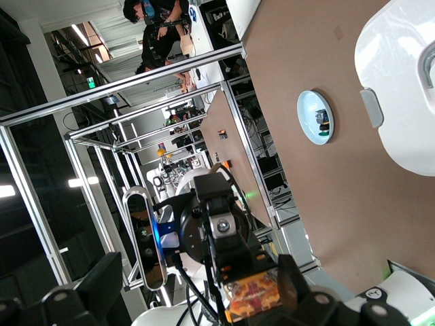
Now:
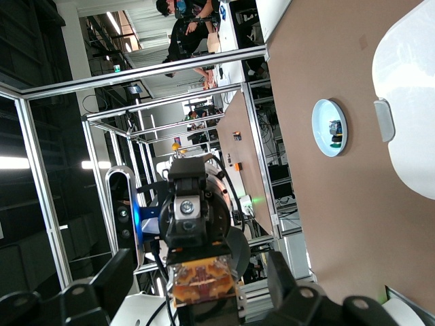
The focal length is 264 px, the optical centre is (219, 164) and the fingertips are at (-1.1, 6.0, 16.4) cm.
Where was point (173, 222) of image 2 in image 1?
[212, 241]
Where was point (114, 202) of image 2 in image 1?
[134, 223]
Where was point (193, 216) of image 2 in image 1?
[230, 233]
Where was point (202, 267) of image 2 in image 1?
[254, 281]
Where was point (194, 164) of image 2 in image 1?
[220, 183]
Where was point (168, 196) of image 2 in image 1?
[186, 212]
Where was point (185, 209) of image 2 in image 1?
[222, 227]
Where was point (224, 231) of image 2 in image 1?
[245, 237]
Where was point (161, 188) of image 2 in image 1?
[174, 203]
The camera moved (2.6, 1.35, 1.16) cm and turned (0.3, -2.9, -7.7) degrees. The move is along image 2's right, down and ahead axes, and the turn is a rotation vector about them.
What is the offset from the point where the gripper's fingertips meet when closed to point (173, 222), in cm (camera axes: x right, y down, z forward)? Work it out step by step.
In image 1: (212, 241)
Lens distortion: small
With the camera's turn undone = (212, 241) rotated by (-0.3, 2.9, 7.7) degrees = (215, 242)
Parallax in x = 215 - 173 = 42 px
Pixels from centre = 215 - 219 = -4 px
Depth = (focal length · move right - pixels from centre · move ahead) / parallax = (264 · 2.6 - (-4) · 1.16) / 42 = (686.4 - (-4.64)) / 42 = 691.04 / 42 = 16.5 cm
Right of the camera = (x - centre x) · depth / focal length = (173 - 219) · 16.5 / 264 = -2.9 cm
Down from the camera = (y - centre y) · depth / focal length = (222 - 164) · 16.5 / 264 = 3.6 cm
Offset = (right, down, depth) - fingertips = (-2.9, 3.6, 16.5) - (-1.1, 6.0, 16.4) = (-1.8, -2.4, 0.1) cm
If I closed now, would that point be between the fingertips? no
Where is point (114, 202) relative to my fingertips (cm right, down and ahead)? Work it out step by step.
In image 1: (134, 223)
Lens distortion: small
With the camera's turn undone = (134, 223) rotated by (-0.3, 2.9, 7.7) degrees = (141, 213)
Parallax in x = 141 - 114 = 27 px
Pixels from centre = 141 - 219 = -78 px
Depth = (focal length · move right - pixels from centre · move ahead) / parallax = (264 · 2.6 - (-78) · 1.16) / 27 = (686.4 - (-90.48)) / 27 = 776.88 / 27 = 28.8 cm
Right of the camera = (x - centre x) · depth / focal length = (114 - 219) · 28.8 / 264 = -11.5 cm
Down from the camera = (y - centre y) · depth / focal length = (202 - 164) · 28.8 / 264 = 4.1 cm
Offset = (right, down, depth) - fingertips = (-11.5, 4.1, 28.8) - (-1.1, 6.0, 16.4) = (-10.4, -1.9, 12.4) cm
If I closed now, would that point be between the fingertips? no
